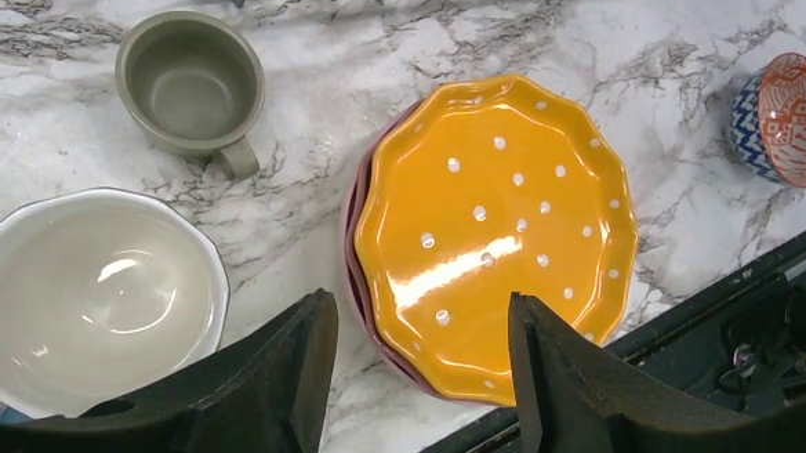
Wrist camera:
### If the white bowl @ (115, 290) slid sideways at a constant speed, which way, left or right, would get it out of the photo later?
Right

### Would swinging the camera right bring the grey mug @ (188, 73) closer to the middle of the image?
No

### If each half of the frame held a separate inventory, which half's inventory, left or right, would be missing the white bowl @ (115, 290)?
Right

